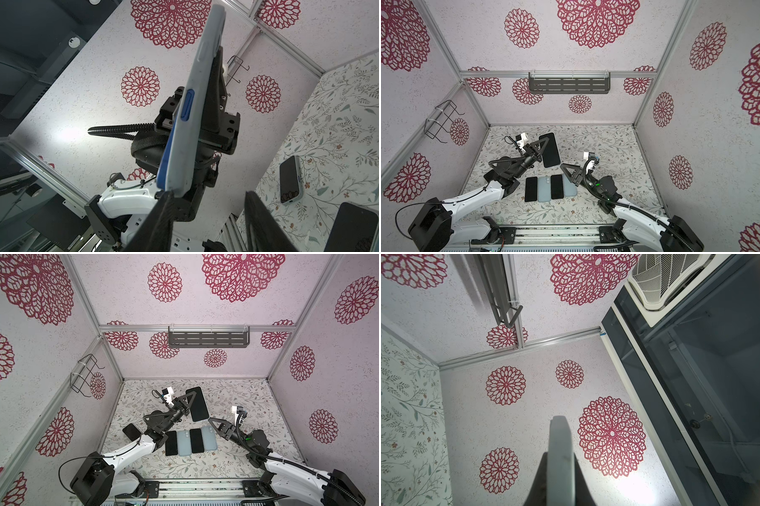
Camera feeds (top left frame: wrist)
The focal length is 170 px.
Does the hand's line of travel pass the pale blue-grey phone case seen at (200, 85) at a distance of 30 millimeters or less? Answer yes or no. no
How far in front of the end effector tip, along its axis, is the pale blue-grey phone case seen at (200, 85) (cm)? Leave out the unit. 5
